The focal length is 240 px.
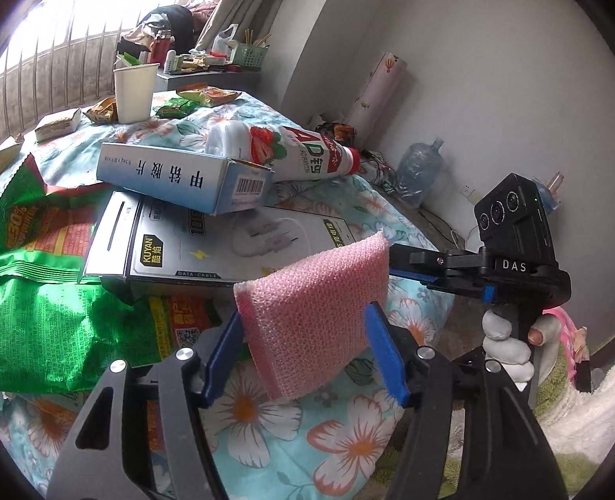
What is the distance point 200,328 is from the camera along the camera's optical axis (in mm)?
132

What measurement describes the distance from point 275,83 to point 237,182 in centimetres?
136.2

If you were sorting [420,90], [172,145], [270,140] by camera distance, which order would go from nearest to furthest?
[270,140] → [172,145] → [420,90]

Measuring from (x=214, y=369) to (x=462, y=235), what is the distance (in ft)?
6.38

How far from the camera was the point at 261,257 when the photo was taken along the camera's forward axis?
0.15 m

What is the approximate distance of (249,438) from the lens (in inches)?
4.44

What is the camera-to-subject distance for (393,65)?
41.76 inches

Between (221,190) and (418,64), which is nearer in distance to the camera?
(221,190)

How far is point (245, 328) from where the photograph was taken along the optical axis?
101 millimetres

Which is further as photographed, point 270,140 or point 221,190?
point 270,140

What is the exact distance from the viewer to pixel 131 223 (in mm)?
113

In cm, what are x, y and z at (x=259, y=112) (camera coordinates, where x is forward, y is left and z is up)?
(37.2, 8.5, 24.2)

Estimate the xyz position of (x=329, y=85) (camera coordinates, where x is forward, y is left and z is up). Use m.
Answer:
(1.397, -0.156, 1.139)

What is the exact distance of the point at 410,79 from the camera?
1221 mm

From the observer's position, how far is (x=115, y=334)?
0.09 metres

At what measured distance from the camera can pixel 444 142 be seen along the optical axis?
1.34 metres

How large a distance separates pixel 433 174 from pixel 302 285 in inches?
60.22

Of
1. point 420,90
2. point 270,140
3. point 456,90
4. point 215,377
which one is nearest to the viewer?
point 215,377

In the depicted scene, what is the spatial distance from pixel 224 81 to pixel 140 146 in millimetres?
1071

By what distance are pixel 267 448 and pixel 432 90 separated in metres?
1.81

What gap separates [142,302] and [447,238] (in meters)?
1.72

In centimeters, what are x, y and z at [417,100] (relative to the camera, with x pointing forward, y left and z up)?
(128.0, -74.3, 100.0)

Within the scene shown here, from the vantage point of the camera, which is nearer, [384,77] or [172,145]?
[172,145]
